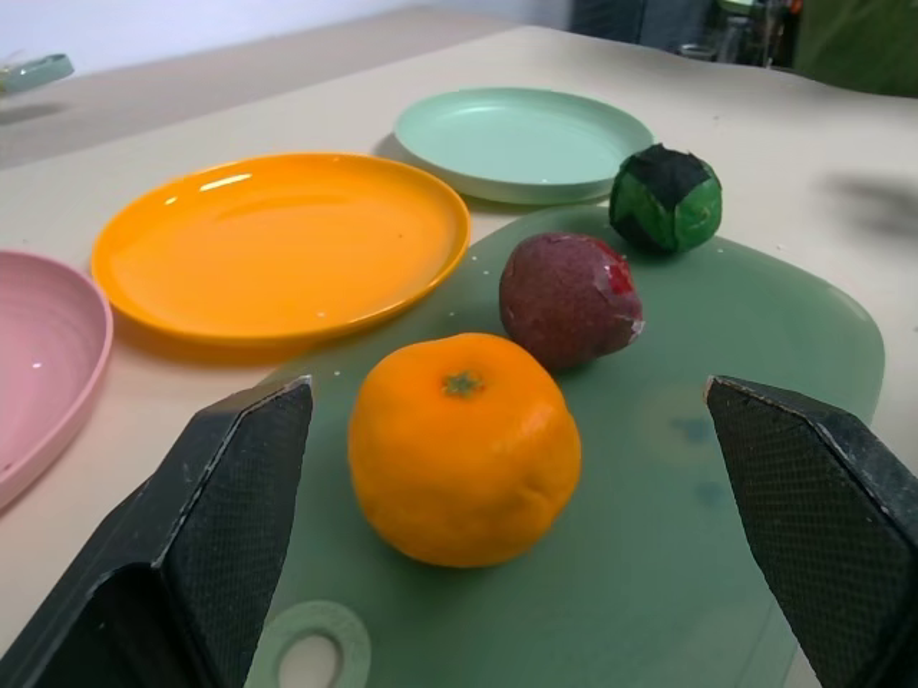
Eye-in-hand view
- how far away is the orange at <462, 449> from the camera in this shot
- ~14.6 cm
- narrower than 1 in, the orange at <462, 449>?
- No
